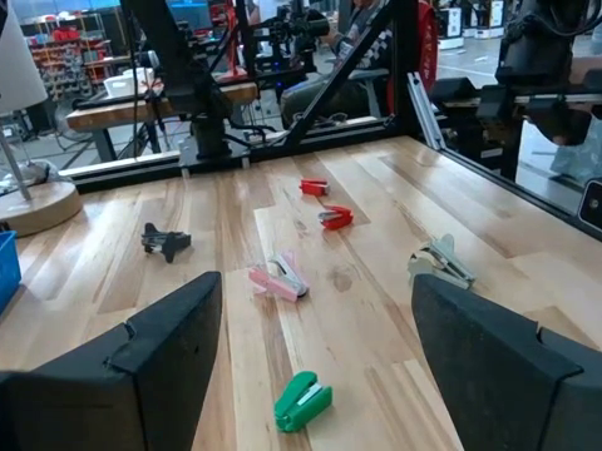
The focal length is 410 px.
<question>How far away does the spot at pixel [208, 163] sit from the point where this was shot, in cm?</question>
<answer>72.1 cm</answer>
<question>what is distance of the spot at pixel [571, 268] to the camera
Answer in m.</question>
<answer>0.373 m</answer>
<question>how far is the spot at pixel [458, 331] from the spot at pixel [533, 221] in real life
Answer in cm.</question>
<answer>43.3 cm</answer>
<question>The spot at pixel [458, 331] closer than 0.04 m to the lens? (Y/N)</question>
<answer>N</answer>
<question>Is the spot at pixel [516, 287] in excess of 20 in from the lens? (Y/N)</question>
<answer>N</answer>
